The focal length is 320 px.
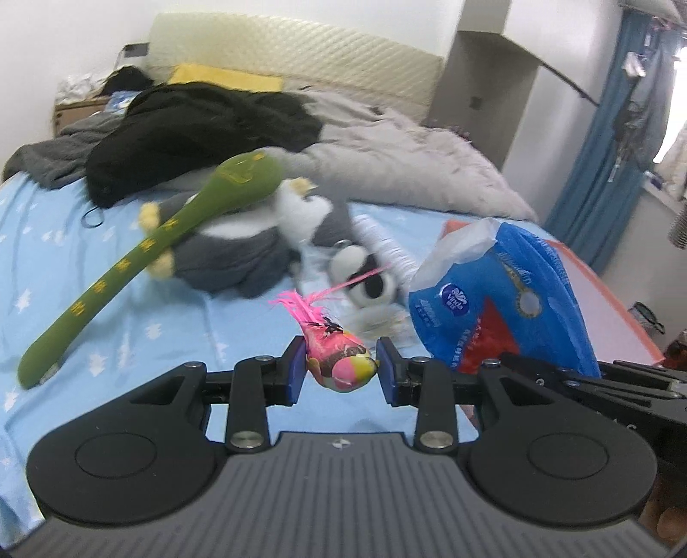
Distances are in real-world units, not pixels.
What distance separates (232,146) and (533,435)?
2.131 feet

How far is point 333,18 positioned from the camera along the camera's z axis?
149.9cm

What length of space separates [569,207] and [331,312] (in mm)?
2459

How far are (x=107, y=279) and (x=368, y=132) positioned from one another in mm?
926

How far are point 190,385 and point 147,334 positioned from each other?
30.3 centimetres

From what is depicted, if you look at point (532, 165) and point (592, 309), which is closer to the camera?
point (592, 309)

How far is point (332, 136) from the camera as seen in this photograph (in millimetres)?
910

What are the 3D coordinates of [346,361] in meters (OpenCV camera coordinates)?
(0.002, 0.041, 0.137)

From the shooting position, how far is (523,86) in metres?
1.546

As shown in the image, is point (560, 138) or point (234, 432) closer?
point (234, 432)

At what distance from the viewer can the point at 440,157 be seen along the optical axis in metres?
1.051

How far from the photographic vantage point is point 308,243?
1.462 feet

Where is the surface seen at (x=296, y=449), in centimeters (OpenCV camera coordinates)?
(-0.9, 3.7, 5.7)

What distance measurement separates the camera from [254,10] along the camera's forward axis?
1.376 metres

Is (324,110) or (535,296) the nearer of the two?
(535,296)

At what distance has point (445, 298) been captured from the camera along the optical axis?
169mm

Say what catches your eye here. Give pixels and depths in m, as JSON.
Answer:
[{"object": "long green plush", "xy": [141, 258], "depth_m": 0.310}, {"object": "grey penguin plush", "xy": [240, 253], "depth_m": 0.382}, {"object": "little pink feathered bird", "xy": [338, 365], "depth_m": 0.136}]

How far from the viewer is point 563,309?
0.135 metres
